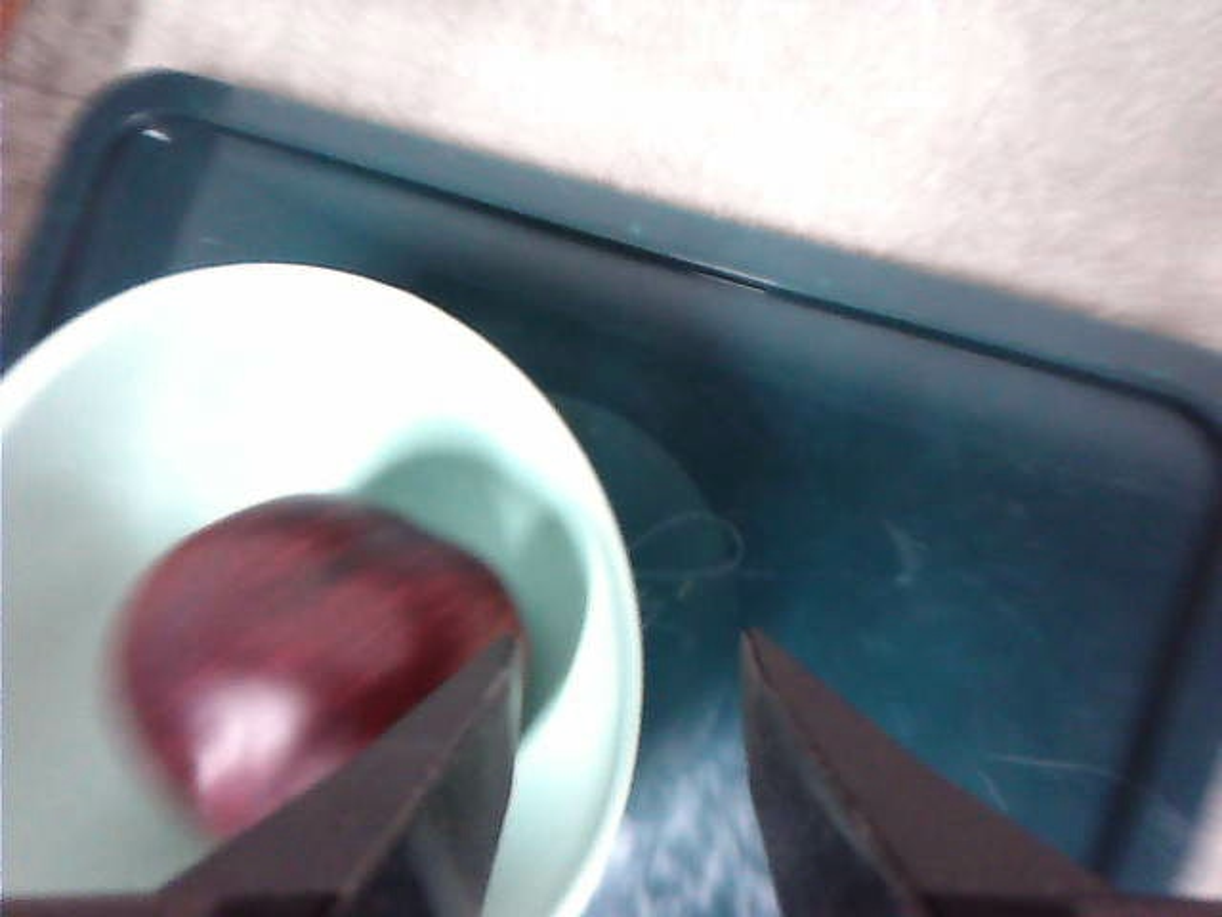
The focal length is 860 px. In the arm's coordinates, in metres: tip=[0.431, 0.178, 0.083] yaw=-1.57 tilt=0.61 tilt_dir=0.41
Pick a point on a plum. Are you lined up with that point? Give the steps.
Plum: pixel (296, 652)
Where the gripper would land if lowered vertically: (633, 662)
Gap right in the image ≈ -0.046 m
Gap up in the image ≈ 0.001 m
Image right, in the arm's axes = (cos(yaw), sin(yaw)) = (cos(-1.57), sin(-1.57)) = (0.001, -1.000)
Image up, in the arm's axes = (-sin(yaw), cos(yaw)) = (1.000, 0.001)
Move = gap right × image right + gap up × image up = -0.046 × (0.001, -1.000) + 0.001 × (1.000, 0.001) = (0.001, 0.046) m
New position = tip + move = (0.431, 0.178) + (0.001, 0.046) = (0.432, 0.224) m
Distance to move = √(0.001² + 0.046²) = 0.046 m
Lined up (within 0.02 m)? 0.046 ≥ 0.02, so no
